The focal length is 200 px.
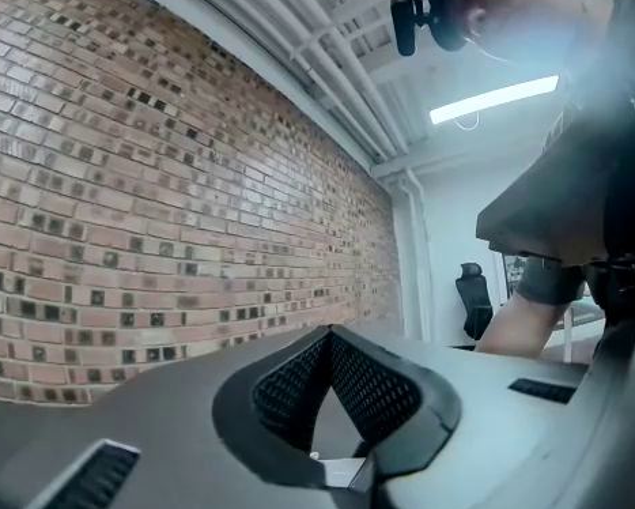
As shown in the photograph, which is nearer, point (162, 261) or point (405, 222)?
point (162, 261)

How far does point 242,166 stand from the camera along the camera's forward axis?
962mm

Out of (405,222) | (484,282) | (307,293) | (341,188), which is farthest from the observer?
(405,222)

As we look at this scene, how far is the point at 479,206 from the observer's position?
88.70 inches

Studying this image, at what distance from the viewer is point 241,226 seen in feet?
3.07

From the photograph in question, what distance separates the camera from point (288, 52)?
3.464 feet

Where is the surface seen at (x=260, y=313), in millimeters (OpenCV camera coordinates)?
(-266, 280, 956)

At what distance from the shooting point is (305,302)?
121.5 cm

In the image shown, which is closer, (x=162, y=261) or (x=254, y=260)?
(x=162, y=261)

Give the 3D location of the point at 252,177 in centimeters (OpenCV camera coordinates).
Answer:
(-35.0, -39.6, 100.7)

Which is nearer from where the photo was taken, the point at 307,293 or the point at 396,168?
the point at 307,293

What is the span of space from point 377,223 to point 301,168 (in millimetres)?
1364

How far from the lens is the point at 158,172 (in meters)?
0.64

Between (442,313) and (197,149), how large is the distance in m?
3.17

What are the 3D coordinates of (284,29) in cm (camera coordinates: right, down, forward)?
(-27.1, -155.8, 91.4)

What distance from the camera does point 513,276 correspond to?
2.02 metres

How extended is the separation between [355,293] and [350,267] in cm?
22.2

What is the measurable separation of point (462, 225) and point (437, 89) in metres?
1.78

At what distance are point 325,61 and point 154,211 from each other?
60.49 inches

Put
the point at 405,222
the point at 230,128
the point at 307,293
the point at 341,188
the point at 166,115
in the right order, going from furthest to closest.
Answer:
the point at 405,222 > the point at 341,188 > the point at 307,293 > the point at 230,128 > the point at 166,115

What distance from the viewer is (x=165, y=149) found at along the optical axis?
0.66m

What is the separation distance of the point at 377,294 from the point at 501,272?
1773 millimetres

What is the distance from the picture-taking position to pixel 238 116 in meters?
0.95
